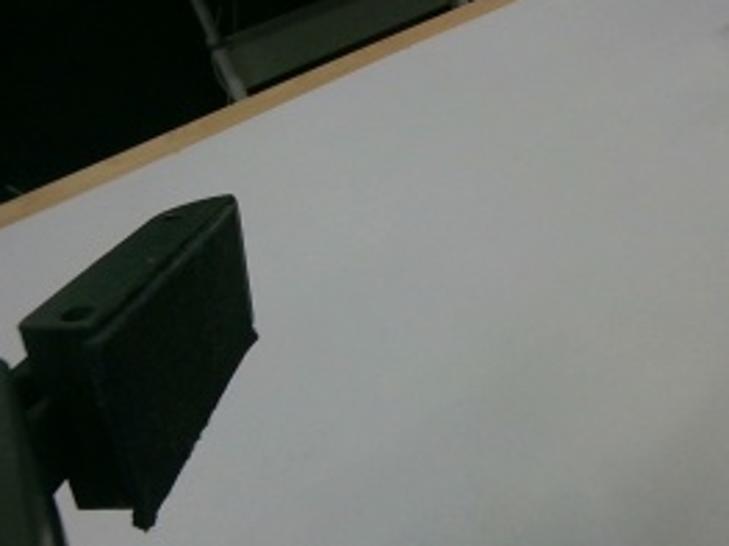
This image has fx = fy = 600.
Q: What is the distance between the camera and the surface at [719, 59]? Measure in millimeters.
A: 346
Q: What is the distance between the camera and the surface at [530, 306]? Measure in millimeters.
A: 240
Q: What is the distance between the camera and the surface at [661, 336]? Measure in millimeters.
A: 207
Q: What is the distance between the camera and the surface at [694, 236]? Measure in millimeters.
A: 238
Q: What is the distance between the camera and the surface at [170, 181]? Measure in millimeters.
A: 442
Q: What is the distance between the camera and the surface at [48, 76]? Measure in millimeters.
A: 1687
